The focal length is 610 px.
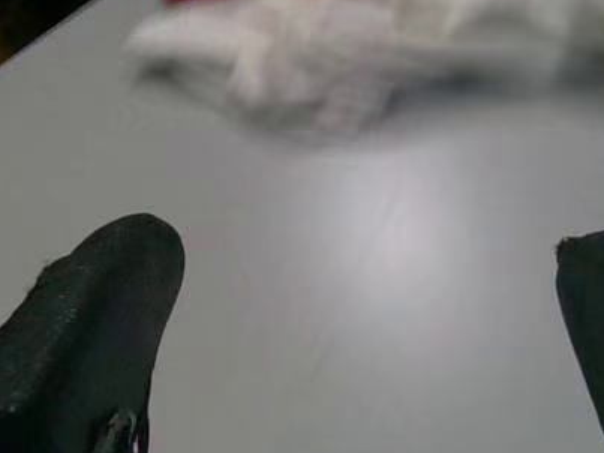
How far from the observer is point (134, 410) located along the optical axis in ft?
0.27

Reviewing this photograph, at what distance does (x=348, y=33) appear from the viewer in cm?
35.9

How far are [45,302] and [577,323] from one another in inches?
2.97

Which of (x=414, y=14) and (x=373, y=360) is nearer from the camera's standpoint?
(x=373, y=360)

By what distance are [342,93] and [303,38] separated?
5.0 cm

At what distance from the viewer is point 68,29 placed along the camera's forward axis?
62.9 cm

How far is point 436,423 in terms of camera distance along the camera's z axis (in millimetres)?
229

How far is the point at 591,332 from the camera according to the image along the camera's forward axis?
0.09 m

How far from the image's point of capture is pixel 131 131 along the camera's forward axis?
0.44 meters

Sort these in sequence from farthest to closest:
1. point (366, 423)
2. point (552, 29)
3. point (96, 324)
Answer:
1. point (552, 29)
2. point (366, 423)
3. point (96, 324)

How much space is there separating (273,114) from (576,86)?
183mm

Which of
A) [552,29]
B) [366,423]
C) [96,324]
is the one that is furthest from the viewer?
[552,29]

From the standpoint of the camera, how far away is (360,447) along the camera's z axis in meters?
0.23

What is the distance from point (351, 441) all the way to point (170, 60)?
1.085 feet

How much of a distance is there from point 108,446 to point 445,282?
219 millimetres

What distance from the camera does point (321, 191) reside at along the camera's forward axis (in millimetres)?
339

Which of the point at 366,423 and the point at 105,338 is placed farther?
the point at 366,423

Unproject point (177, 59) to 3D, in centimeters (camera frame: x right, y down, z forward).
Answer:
(-9.3, -12.5, 45.4)

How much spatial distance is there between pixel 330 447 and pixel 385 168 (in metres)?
0.16

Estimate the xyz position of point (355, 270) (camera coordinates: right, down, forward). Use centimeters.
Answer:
(2.6, 2.1, 29.3)

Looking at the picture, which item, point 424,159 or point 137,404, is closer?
point 137,404

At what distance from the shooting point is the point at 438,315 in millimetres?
263

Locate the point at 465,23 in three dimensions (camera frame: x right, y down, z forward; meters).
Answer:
(0.095, -0.118, 0.349)
